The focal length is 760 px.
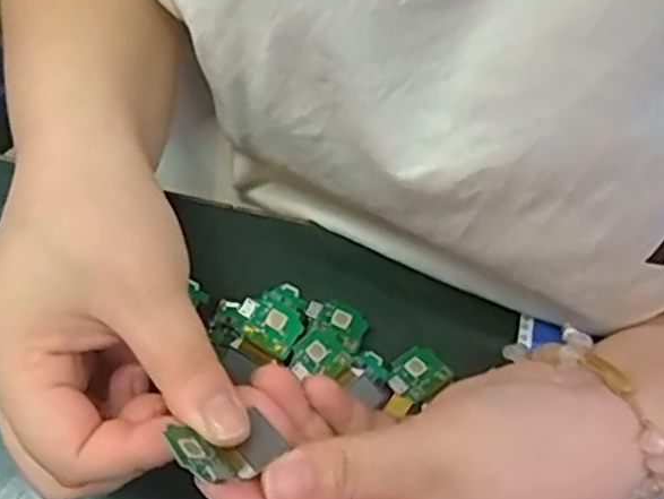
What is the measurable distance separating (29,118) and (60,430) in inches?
4.50

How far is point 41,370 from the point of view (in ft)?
0.707

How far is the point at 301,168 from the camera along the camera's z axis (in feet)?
1.004

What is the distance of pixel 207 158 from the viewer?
0.392m

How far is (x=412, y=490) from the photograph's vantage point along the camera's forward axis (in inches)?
8.78

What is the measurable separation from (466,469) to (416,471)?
0.014 metres

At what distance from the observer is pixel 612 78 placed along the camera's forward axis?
0.207 m

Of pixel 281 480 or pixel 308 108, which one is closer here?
pixel 281 480

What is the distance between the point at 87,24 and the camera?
0.274m

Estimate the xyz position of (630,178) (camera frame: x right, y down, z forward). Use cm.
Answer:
(8.2, -1.9, 22.1)

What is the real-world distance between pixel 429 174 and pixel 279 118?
0.066m

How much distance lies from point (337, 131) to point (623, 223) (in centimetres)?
9.6

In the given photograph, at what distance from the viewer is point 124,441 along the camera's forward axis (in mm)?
218

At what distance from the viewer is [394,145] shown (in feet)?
0.820

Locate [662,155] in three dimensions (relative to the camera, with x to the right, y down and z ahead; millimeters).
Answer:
(88, -25, 213)

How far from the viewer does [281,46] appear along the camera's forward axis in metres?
0.252

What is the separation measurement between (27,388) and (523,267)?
168 millimetres

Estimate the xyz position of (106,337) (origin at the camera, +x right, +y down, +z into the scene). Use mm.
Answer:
(-70, 28, 231)

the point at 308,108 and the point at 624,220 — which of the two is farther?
the point at 308,108
